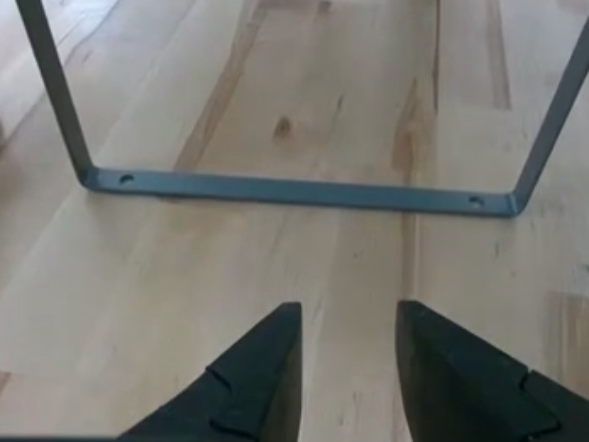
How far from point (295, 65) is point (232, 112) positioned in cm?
6.1

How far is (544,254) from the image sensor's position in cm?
24.5

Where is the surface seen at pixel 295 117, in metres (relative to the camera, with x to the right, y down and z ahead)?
(0.001, -0.058, 0.310)

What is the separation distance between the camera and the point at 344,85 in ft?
1.092

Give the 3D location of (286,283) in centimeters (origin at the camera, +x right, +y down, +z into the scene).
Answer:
(-0.3, 2.7, 23.3)

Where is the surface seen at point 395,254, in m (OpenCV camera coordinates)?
(0.045, 0.015, 0.245)

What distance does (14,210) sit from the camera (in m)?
0.261

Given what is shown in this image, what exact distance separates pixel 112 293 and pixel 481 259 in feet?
0.526

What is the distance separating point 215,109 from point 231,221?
0.288ft

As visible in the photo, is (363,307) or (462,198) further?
(462,198)

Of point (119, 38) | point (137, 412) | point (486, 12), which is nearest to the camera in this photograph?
point (137, 412)

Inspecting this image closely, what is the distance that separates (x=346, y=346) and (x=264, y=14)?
26.6cm

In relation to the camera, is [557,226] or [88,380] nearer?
[88,380]

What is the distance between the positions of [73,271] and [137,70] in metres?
0.155

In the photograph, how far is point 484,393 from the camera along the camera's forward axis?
0.223 feet

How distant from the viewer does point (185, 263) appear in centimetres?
24.1

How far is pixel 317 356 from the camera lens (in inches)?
8.28

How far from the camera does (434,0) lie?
16.02 inches

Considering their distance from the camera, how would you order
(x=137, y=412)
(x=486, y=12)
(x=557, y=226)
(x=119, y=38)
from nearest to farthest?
(x=137, y=412)
(x=557, y=226)
(x=119, y=38)
(x=486, y=12)

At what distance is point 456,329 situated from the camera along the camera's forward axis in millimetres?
91

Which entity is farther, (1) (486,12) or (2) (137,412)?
(1) (486,12)

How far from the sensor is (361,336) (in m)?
0.217

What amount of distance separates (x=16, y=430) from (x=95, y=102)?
0.191 m
